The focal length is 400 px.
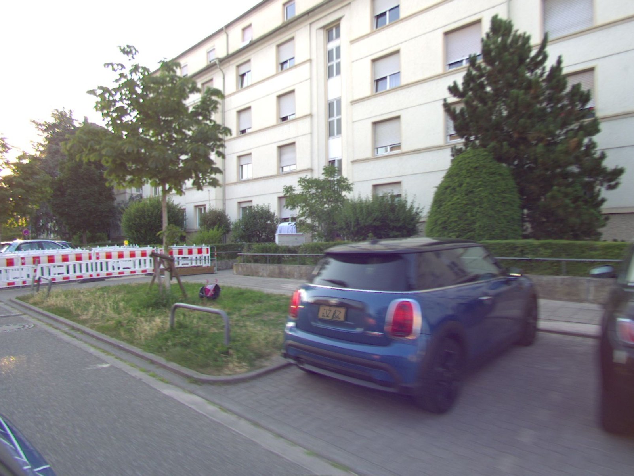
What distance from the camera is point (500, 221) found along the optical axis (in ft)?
33.4

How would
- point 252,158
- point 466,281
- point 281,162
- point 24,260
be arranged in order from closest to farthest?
point 466,281, point 24,260, point 281,162, point 252,158

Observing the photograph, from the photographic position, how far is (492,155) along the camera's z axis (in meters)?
10.8

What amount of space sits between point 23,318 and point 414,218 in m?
11.5

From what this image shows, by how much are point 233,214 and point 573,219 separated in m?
21.0

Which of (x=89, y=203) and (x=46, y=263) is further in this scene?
(x=89, y=203)

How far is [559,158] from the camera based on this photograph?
32.4ft

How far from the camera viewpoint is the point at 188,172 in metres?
7.92

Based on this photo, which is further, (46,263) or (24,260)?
(24,260)

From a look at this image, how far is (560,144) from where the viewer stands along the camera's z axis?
31.6 ft

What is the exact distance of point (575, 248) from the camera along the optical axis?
781 cm

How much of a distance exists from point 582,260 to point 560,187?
3512mm

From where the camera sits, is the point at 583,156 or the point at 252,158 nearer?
the point at 583,156

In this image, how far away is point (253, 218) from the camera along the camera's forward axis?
69.0 feet

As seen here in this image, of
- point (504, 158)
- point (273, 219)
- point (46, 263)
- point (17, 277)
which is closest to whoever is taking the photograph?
point (504, 158)

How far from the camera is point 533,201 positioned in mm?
11321

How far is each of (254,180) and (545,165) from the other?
18.5 metres

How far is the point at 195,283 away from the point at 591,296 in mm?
10039

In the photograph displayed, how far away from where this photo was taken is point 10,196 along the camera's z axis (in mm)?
19949

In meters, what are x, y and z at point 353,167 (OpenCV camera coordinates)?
(1.86, -3.49, 20.05)

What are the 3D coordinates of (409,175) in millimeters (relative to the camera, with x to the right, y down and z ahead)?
(4217, -2748, 17922)

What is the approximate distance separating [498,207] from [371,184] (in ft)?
31.4

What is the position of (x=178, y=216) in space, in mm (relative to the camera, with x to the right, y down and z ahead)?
(-9682, -1467, 27881)
